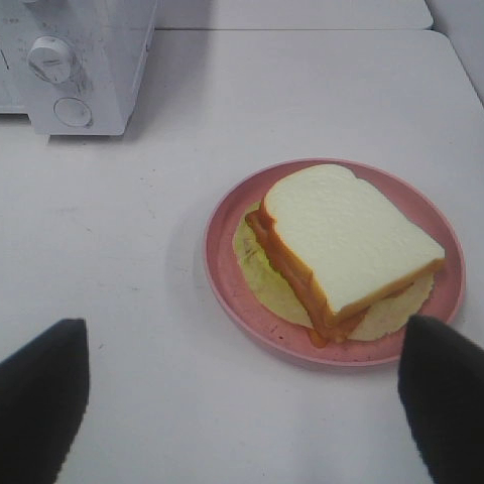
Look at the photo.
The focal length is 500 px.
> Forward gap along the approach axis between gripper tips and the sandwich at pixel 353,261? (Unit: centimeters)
23.4 cm
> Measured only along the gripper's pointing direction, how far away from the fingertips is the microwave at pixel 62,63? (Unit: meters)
0.363 m
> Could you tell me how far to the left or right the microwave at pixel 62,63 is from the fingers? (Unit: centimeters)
left by 15.1 cm
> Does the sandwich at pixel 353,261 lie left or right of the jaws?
right
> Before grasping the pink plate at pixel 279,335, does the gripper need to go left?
no
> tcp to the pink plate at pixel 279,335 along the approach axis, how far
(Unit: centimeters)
22.6 cm
